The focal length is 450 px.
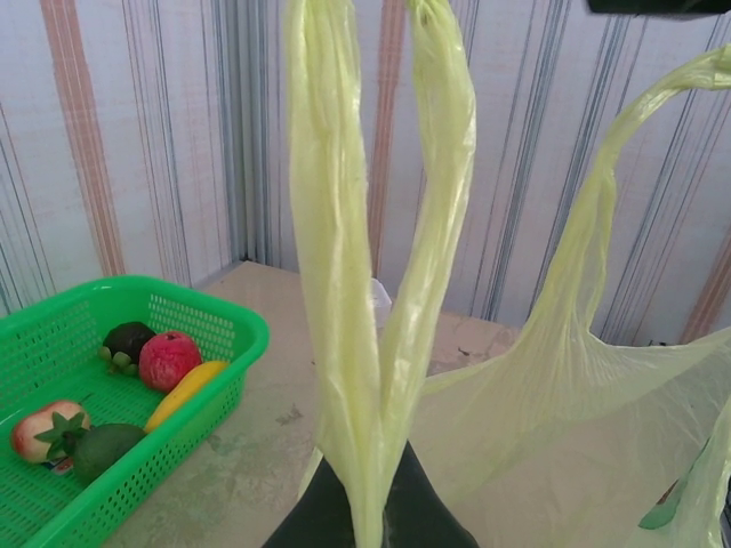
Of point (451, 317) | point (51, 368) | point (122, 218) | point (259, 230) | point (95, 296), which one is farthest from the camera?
point (259, 230)

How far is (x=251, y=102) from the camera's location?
0.770m

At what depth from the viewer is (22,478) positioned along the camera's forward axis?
40.7cm

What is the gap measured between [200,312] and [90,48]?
0.338 metres

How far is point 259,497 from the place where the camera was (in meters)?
0.414

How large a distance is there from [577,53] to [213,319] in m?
0.585

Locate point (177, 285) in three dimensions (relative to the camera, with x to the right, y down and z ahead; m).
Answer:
(-0.229, 0.019, 0.555)

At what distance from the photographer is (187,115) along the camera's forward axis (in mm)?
686

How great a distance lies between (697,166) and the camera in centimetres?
58.9

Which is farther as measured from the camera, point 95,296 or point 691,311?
point 691,311

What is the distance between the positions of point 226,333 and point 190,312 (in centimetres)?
5.8

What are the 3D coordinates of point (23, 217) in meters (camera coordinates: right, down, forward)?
(-0.376, -0.060, 0.490)

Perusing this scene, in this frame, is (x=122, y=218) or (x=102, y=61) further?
(x=122, y=218)

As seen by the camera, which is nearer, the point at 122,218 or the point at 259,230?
the point at 122,218

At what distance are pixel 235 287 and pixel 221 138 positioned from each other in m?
0.258

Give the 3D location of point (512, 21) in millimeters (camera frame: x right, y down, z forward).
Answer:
(206, -341, 602)

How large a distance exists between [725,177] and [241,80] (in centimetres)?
73.4

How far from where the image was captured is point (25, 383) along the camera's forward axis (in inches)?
18.92

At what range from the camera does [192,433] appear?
42.9cm

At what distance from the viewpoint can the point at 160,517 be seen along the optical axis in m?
0.389

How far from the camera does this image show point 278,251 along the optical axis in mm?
885

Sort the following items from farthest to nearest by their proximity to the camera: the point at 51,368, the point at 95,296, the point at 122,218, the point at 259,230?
1. the point at 259,230
2. the point at 122,218
3. the point at 95,296
4. the point at 51,368

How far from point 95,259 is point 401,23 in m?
0.545
